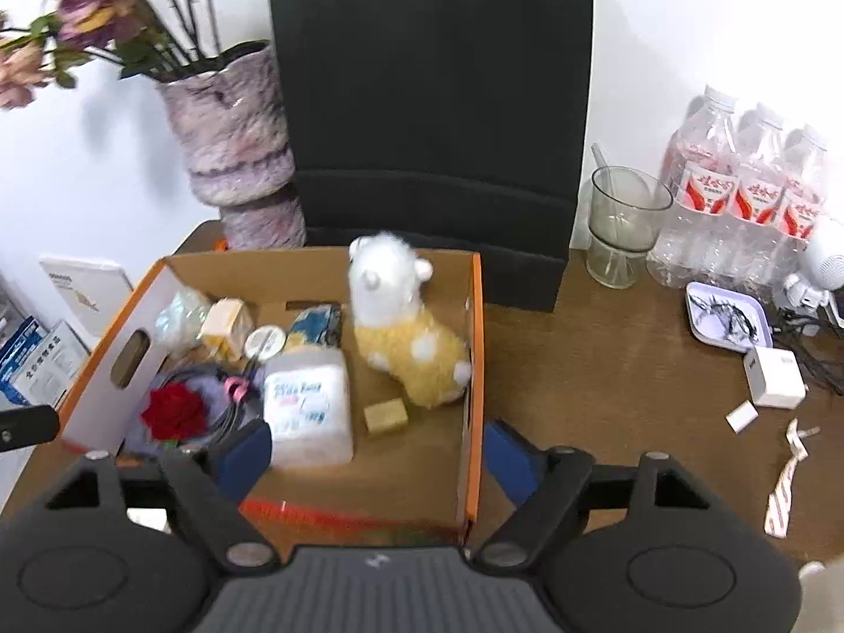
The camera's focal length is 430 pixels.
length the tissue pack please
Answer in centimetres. About 9.4 centimetres, I think.
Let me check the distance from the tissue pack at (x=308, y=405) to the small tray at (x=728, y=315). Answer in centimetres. About 41.7 centimetres, straight-line.
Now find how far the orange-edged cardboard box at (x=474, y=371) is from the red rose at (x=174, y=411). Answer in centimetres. Around 24.0 centimetres, point to point.
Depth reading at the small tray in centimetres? 34.0 centimetres.
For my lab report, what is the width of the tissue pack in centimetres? Around 6.4 centimetres, I'd say.
